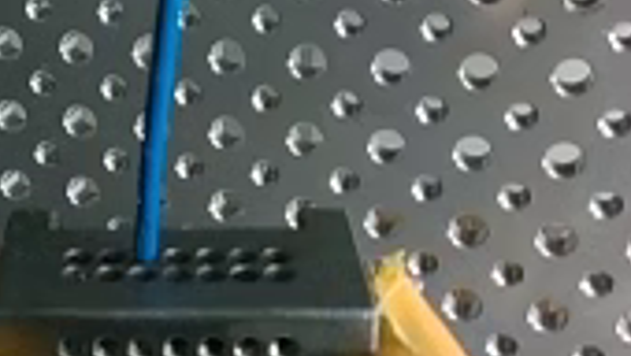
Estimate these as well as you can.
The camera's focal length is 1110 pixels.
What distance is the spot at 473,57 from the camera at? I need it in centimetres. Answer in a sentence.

Along the camera's viewing axis, the spot at 473,57 is 26.5 centimetres out.

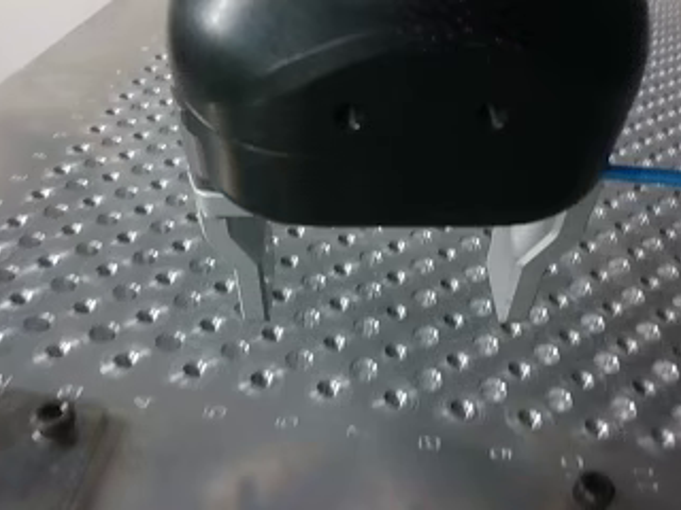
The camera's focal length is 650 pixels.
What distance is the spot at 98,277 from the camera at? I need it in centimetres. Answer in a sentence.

Along the camera's viewing axis, the spot at 98,277 is 21.8 centimetres out.

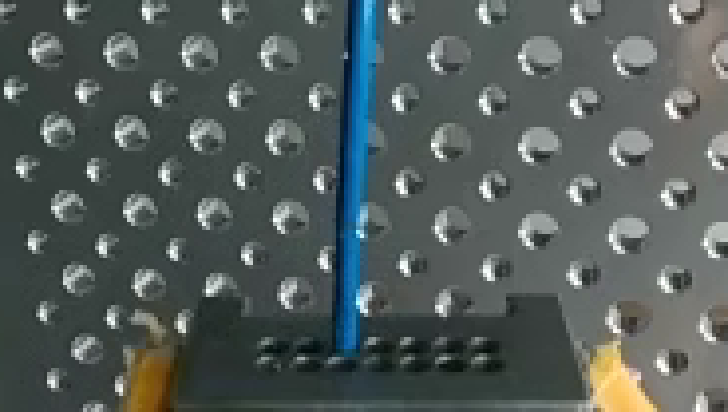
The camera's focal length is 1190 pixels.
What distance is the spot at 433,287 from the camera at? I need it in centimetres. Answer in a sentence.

Along the camera's viewing axis, the spot at 433,287 is 28.2 centimetres out.

